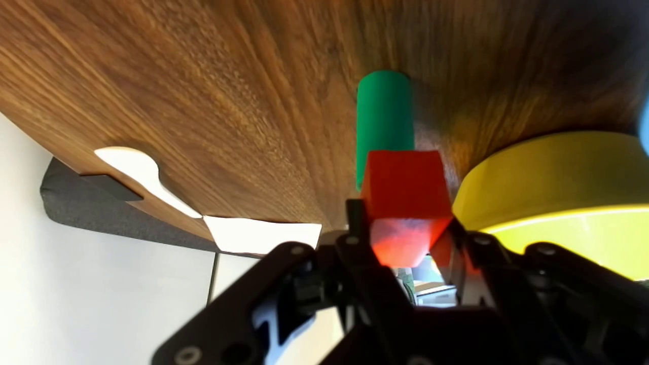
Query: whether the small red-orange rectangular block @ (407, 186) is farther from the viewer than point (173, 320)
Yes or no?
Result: No
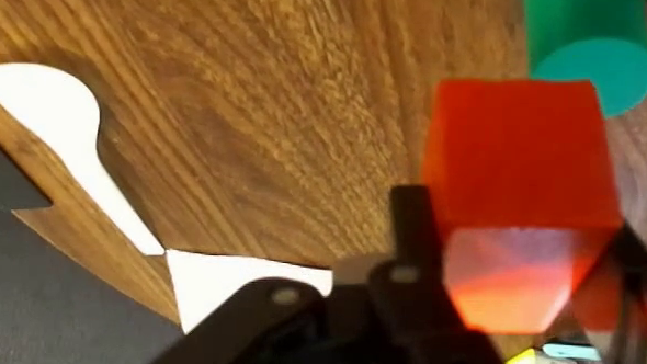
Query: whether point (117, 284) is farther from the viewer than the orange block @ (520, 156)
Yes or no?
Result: Yes
